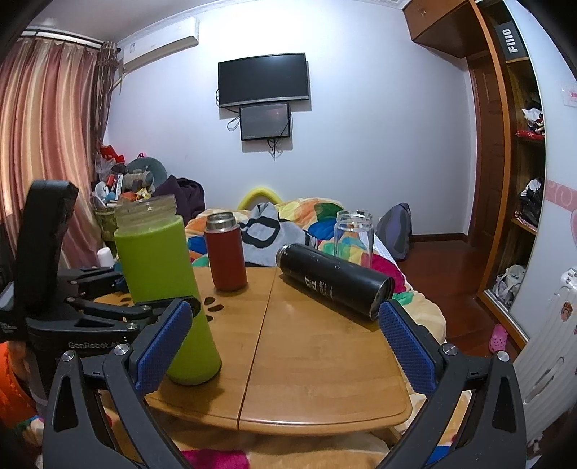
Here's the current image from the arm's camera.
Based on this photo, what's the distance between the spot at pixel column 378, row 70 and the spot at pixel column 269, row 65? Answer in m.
0.95 m
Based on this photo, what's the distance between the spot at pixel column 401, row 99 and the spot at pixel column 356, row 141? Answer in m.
0.63 m
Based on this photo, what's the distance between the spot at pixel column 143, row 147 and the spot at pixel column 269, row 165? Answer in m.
1.30 m
